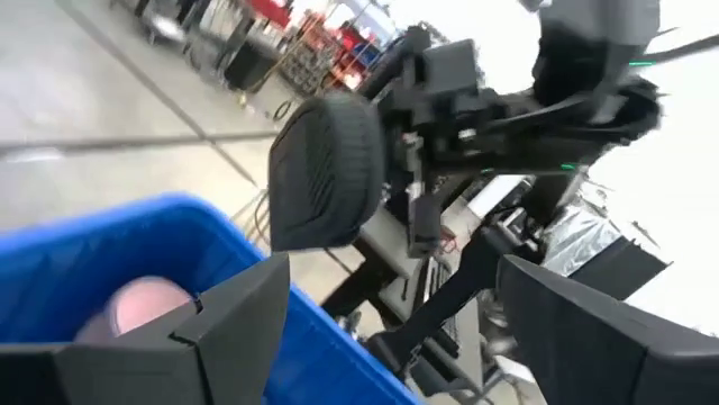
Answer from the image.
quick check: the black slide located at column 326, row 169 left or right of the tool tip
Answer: left
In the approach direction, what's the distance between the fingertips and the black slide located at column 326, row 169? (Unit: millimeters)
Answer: 88mm
